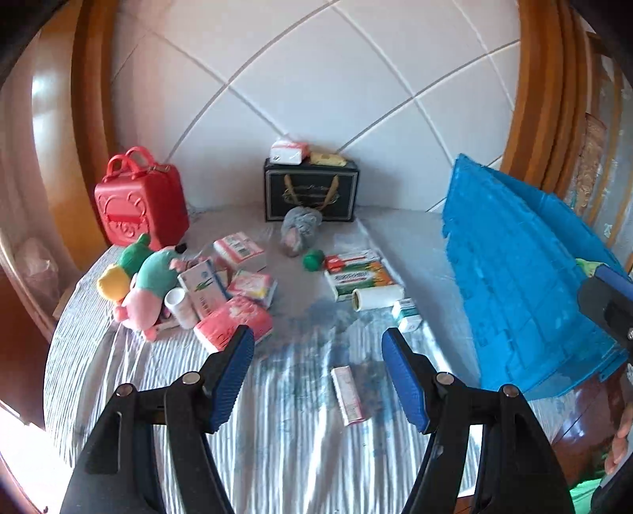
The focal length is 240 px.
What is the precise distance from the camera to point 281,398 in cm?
34.3

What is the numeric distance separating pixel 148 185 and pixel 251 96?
1.338 ft

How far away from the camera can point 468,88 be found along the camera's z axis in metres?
0.559

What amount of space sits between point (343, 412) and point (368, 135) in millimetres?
767

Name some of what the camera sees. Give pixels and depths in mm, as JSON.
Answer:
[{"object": "blue crate", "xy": [519, 269], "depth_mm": 261}, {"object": "white roll", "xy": [377, 298], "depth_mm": 476}, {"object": "grey plush", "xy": [298, 232], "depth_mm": 618}, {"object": "small pink box", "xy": [348, 389], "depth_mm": 345}, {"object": "red case", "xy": [142, 201], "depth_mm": 461}, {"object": "black gift box", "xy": [313, 193], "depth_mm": 688}]

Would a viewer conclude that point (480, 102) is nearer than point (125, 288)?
No

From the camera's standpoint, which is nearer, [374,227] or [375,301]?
[375,301]

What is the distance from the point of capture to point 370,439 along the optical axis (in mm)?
295

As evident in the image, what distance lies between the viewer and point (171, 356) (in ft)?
1.229

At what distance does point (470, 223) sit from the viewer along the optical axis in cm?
44.1

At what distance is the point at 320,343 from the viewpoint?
0.429m

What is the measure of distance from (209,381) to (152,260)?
43.3 centimetres

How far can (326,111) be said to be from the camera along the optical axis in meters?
0.643

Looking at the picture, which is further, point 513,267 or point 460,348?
point 460,348

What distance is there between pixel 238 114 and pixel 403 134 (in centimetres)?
54.2

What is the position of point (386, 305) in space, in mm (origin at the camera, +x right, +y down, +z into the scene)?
(146, 78, 484)

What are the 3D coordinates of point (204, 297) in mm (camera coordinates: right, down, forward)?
(-206, 55, 418)

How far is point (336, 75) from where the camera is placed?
1.849 feet
